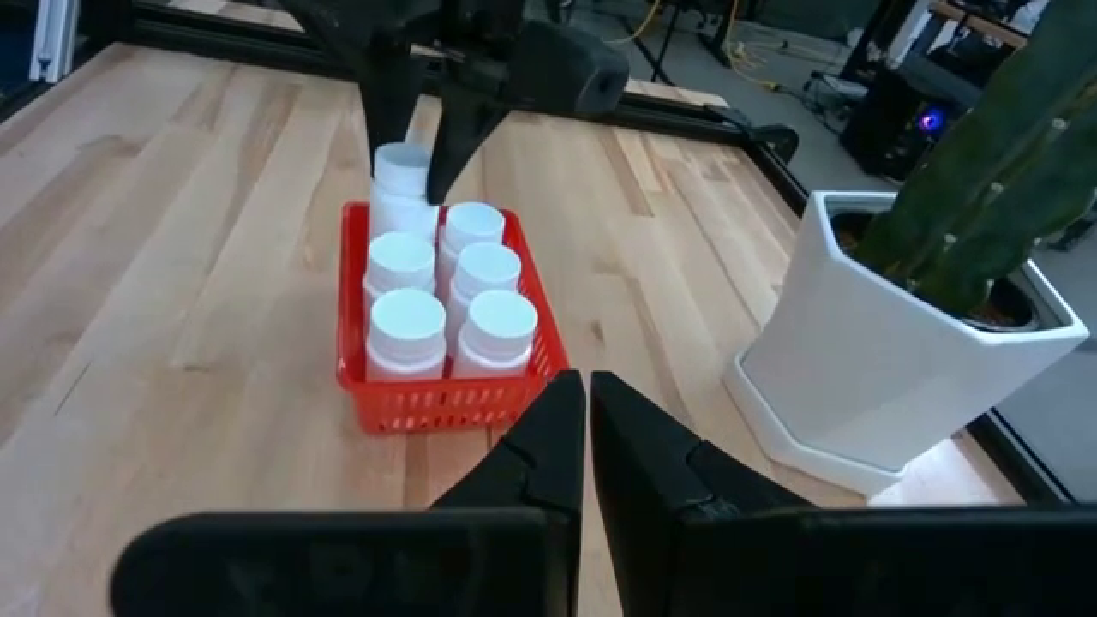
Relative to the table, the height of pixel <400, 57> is 14.8 cm.
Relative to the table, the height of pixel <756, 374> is 3.1 cm.
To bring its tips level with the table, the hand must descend 18.1 cm.
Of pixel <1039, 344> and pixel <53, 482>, pixel <53, 482> is lower.
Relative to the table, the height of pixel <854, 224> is 12.3 cm.
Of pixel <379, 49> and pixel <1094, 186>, pixel <1094, 186> is higher.
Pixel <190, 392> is 0.0 cm above the table.
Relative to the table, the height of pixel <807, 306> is 10.0 cm.
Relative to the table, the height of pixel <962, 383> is 10.8 cm.
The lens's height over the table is 26.3 cm.
